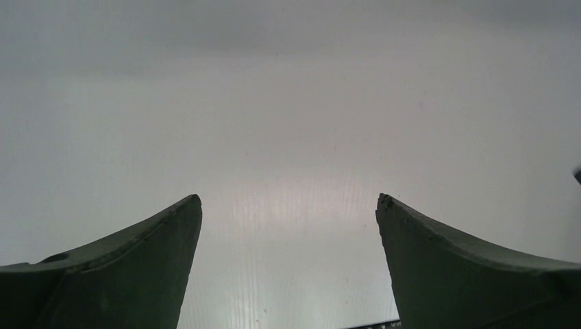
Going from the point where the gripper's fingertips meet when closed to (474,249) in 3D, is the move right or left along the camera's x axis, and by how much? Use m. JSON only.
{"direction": "right", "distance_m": 0.051}

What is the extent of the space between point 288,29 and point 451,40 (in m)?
0.146

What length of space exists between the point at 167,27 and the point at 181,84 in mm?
40

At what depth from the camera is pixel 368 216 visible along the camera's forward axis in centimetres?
29.7

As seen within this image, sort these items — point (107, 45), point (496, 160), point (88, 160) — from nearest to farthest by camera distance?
point (107, 45) → point (88, 160) → point (496, 160)

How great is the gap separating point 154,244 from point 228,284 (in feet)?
0.692

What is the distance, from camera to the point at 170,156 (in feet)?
0.780

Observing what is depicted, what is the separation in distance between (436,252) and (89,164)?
0.806 ft

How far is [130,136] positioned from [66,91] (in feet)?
0.166

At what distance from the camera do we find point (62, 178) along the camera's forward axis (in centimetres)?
22.6

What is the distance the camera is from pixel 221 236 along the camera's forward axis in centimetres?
27.0

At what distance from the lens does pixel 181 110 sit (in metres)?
0.228

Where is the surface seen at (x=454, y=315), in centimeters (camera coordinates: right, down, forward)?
(4.3, 4.0, 7.8)

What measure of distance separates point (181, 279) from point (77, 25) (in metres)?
0.189

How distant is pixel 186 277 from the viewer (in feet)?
0.422

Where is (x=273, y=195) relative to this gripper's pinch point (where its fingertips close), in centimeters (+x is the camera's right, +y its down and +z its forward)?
(-1.5, 1.0, 11.8)

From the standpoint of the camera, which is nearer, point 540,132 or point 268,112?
point 268,112

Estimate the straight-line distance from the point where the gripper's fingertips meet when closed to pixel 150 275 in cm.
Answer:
7.3

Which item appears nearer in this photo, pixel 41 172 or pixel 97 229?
pixel 41 172

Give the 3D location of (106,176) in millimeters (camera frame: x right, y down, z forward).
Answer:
(-147, 9, 232)

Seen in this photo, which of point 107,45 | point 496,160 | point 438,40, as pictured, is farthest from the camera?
point 496,160

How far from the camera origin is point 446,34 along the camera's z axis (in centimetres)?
25.4

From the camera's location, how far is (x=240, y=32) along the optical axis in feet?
0.721

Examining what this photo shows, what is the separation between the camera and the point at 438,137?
28.5 centimetres

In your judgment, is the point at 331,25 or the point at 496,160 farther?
the point at 496,160

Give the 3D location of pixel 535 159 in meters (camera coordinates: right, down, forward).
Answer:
(0.268, -0.007, 0.321)

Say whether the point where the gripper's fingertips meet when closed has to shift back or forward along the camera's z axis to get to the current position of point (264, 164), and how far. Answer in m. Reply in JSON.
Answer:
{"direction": "forward", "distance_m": 0.107}
